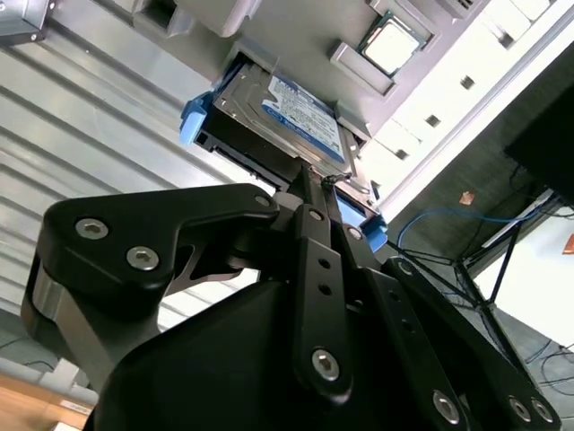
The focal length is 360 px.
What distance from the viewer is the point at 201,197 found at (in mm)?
100

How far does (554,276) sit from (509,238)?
0.276m

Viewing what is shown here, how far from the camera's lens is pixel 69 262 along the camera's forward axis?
69mm

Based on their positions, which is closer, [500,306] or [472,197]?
[472,197]

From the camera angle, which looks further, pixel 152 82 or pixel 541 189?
pixel 541 189

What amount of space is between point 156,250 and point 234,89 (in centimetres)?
13.2

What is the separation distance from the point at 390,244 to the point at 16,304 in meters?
1.090

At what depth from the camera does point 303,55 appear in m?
0.282

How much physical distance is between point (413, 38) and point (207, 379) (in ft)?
0.921

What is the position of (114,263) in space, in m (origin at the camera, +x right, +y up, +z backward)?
(-0.034, -0.010, -0.069)

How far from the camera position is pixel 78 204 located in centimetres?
7.8

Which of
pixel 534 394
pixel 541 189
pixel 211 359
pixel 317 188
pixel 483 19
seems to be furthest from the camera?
pixel 541 189

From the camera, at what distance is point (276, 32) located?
0.901 feet

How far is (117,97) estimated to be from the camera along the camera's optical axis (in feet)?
1.026

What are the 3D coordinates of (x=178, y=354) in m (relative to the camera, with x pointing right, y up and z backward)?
(-0.019, -0.024, -0.061)

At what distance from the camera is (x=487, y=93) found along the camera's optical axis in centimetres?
30.0

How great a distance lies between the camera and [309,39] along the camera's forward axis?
0.276 m

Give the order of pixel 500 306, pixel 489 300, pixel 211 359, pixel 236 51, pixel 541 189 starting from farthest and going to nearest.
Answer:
pixel 500 306, pixel 541 189, pixel 489 300, pixel 236 51, pixel 211 359

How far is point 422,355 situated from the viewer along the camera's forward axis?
76mm

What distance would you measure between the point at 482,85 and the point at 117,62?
31.0 centimetres

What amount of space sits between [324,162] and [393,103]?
149mm

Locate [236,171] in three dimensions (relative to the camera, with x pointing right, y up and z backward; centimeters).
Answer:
(-4.8, 4.1, -34.7)

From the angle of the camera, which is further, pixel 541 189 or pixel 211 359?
pixel 541 189
